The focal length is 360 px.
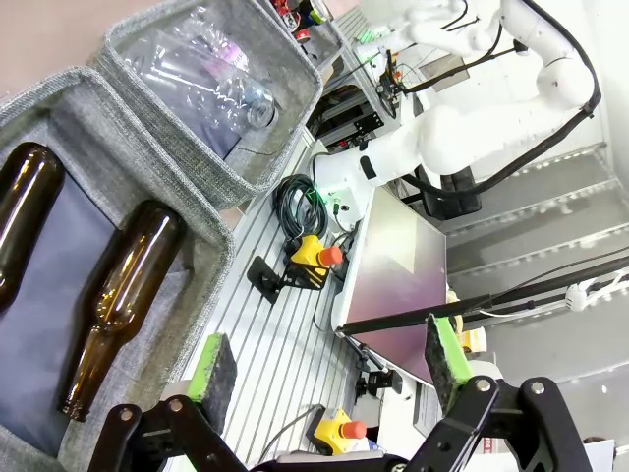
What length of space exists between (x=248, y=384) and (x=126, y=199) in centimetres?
38.6

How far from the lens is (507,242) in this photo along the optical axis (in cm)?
287.5

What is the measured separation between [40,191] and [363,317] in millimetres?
707

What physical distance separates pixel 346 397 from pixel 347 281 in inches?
10.91

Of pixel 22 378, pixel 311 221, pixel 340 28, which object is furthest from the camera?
pixel 340 28

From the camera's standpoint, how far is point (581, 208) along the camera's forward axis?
2.54m

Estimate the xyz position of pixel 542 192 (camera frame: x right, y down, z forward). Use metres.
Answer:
(2.154, -0.467, 2.900)

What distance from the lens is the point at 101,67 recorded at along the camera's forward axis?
239mm

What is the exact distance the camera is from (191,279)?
332 millimetres

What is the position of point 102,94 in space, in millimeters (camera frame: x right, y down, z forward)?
(-172, -119, 236)

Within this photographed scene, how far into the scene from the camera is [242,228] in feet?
2.13

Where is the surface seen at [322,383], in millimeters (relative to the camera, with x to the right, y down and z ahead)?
(15, 306, 726)

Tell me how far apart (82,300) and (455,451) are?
0.29 meters

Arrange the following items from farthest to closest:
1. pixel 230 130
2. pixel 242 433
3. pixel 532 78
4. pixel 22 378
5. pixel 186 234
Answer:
pixel 532 78
pixel 242 433
pixel 230 130
pixel 186 234
pixel 22 378

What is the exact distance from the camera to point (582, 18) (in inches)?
74.04

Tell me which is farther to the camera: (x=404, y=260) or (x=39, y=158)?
(x=404, y=260)

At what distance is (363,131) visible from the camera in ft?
7.02

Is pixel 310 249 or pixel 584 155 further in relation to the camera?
pixel 584 155

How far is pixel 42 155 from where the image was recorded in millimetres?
199

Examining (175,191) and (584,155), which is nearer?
(175,191)

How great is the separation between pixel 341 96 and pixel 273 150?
6.553ft

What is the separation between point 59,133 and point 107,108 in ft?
0.20

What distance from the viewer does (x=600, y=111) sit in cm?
240.5
